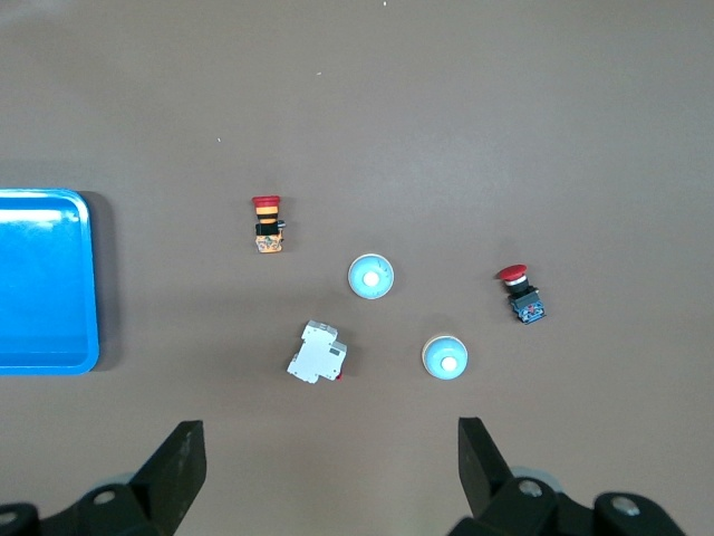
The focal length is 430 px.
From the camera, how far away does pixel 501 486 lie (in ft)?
0.365

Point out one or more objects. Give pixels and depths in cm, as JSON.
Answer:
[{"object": "bells", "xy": [372, 277], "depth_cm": 57.9}]

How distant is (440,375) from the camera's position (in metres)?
0.602

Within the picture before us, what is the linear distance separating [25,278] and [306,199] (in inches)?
16.94

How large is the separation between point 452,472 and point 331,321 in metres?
0.297

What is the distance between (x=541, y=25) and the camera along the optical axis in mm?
579

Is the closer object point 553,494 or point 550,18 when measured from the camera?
point 553,494

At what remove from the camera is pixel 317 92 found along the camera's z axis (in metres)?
0.594

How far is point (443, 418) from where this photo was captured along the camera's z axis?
644mm

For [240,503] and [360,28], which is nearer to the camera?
[360,28]

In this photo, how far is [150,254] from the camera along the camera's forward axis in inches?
24.51

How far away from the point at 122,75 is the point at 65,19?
0.104 metres

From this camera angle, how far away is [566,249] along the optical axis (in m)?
0.612

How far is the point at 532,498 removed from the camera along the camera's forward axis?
100mm

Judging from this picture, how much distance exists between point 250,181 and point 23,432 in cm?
52.2

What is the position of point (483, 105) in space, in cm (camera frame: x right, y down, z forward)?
(17.1, -22.6, 59.2)

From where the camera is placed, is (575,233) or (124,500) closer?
(124,500)

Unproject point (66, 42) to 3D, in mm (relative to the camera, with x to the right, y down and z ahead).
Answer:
(-406, -314, 592)
